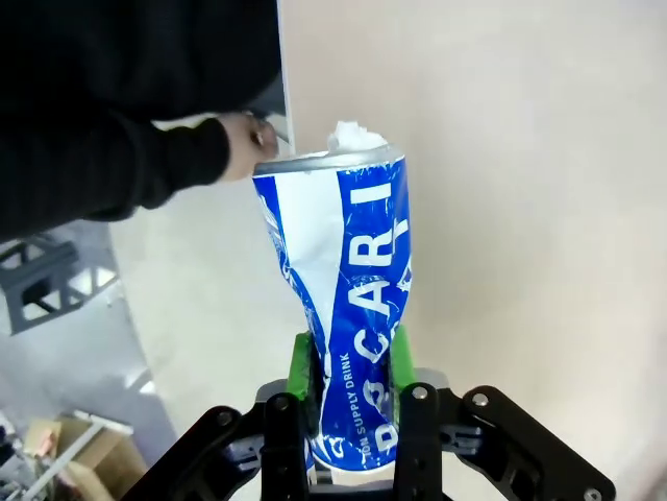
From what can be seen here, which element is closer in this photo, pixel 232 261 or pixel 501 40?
pixel 501 40

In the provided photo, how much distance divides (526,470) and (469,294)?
5.26 inches

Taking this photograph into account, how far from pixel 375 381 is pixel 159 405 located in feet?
5.80

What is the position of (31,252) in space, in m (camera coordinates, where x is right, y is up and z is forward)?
(-1.297, 0.018, 1.246)

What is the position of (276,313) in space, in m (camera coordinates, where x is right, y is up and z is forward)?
(-0.196, -0.193, 1.253)

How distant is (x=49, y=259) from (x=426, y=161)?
1.63 metres

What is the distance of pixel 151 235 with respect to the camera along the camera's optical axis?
1.28m

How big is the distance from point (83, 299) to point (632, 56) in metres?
1.89

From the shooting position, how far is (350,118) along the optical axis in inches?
7.24

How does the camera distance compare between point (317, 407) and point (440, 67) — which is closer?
point (317, 407)

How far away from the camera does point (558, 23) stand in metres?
0.14

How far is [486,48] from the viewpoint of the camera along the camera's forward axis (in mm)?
158

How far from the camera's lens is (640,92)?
14.4 centimetres

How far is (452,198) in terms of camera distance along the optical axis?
18.7 centimetres

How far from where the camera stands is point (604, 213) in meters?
0.17

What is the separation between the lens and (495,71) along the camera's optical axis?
162 mm

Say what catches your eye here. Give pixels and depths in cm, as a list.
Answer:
- dented blue-and-white thin-metal drink can (349,293): 11.3 cm
